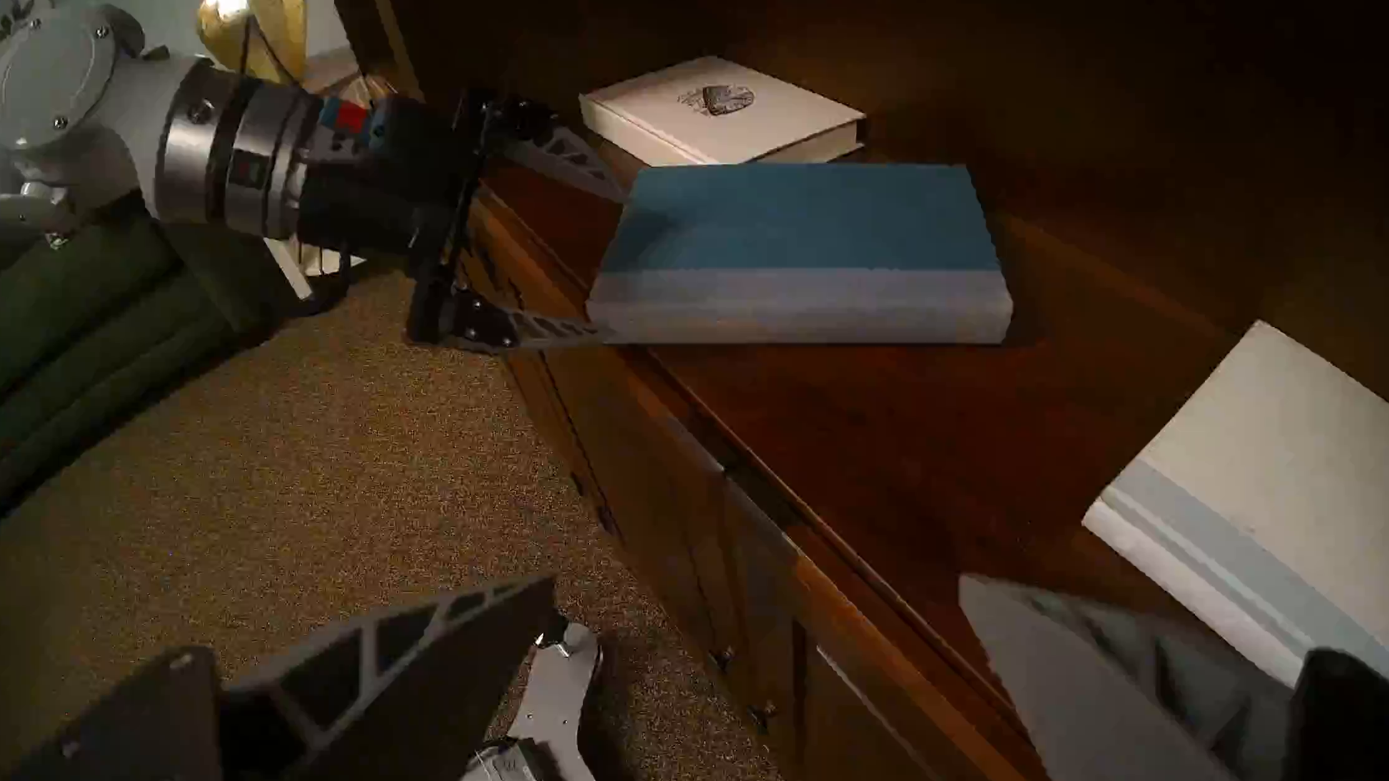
1. Suppose someone mistakenly exchanged the positions of the speckled drawing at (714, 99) and the plain white book at (1289, 505). Would the plain white book at (1289, 505) end up on the right or left of the speckled drawing from this camera's view?
Left.
2. Reading the image from its right edge, does the plain white book at (1289, 505) come later than the speckled drawing?
No.
3. Pulled directly away from the camera, would the blue book at (725, 253) lead the way ahead of the plain white book at (1289, 505)?
Yes.
4. In a camera frame with z pointing forward, is the z-offset from the plain white book at (1289, 505) to the speckled drawing negative or positive?
Positive.
